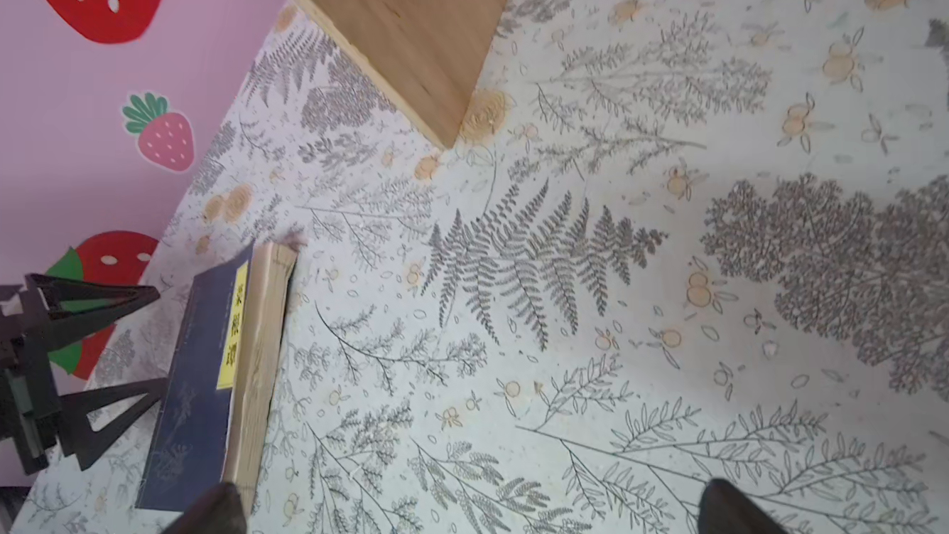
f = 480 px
<question>If someone wants to set a spoon beside the navy book on the same side as the gripper, which side, left or right, in the camera's view should they use?</question>
<answer>Right</answer>
<question>In a right-to-left scan of the image, is the navy book met before or after the midpoint?</question>
<answer>After</answer>
